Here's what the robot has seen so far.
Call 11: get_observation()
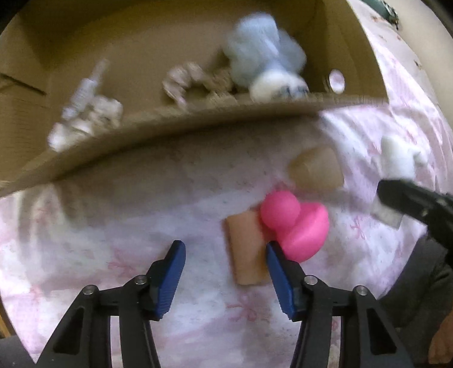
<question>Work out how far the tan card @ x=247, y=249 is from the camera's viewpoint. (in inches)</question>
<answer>4.4in.</answer>
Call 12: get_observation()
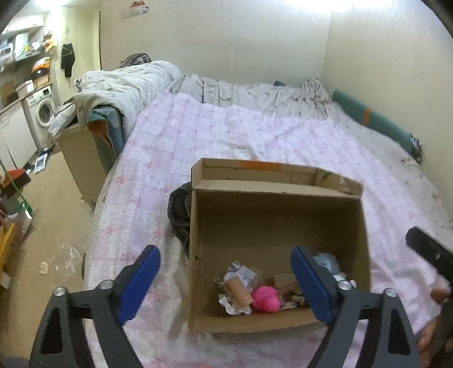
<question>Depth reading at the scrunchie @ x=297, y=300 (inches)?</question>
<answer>10.0in.</answer>
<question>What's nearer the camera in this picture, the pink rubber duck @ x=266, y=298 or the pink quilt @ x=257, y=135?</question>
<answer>The pink rubber duck.</answer>
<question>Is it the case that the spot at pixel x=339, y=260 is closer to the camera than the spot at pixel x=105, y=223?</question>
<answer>Yes.</answer>
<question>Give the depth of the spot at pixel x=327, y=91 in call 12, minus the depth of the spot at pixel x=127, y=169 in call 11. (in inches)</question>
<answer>50.0in.</answer>
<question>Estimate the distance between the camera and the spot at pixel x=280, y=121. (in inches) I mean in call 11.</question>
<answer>5.6in.</answer>
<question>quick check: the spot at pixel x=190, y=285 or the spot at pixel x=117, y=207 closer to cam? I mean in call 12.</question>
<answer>The spot at pixel x=190, y=285.</answer>
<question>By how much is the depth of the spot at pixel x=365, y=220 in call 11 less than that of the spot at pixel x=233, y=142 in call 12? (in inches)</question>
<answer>19.1in.</answer>
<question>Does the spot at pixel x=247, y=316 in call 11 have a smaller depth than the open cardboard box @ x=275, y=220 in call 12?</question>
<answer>Yes.</answer>
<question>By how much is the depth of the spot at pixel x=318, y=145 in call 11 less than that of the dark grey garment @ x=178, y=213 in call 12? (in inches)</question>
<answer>8.2in.</answer>
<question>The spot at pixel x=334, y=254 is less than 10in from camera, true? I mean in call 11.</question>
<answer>Yes.</answer>
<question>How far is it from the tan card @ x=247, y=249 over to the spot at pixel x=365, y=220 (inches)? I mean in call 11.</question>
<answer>5.0in.</answer>
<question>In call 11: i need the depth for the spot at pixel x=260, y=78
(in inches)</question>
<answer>4.4in.</answer>
